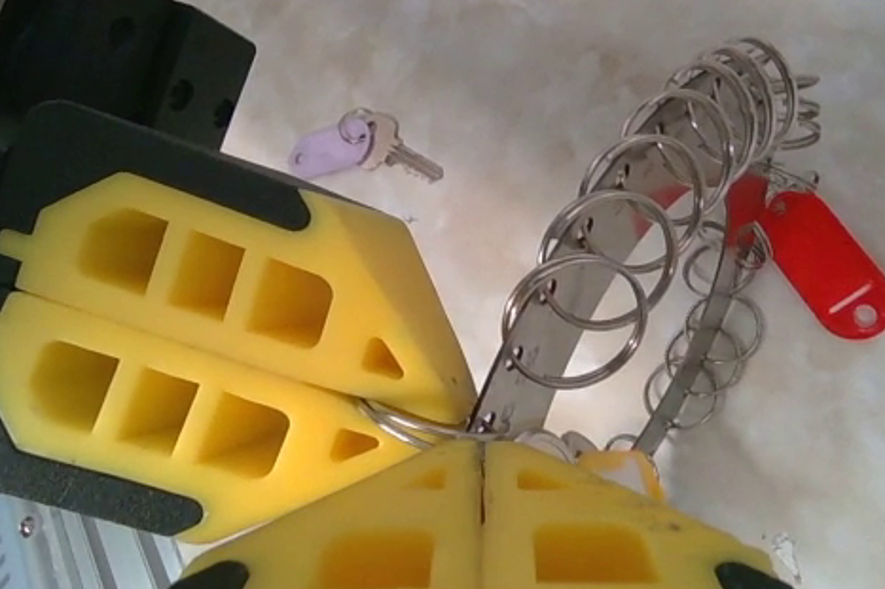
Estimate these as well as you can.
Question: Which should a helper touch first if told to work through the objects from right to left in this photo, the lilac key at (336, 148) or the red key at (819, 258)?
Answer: the red key

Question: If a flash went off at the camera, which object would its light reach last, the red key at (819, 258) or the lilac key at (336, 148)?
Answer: the lilac key

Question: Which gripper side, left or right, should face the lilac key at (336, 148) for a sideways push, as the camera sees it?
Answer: left

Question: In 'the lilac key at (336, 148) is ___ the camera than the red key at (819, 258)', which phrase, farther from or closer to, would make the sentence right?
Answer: farther from

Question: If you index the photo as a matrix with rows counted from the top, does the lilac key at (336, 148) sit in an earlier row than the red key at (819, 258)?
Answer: yes

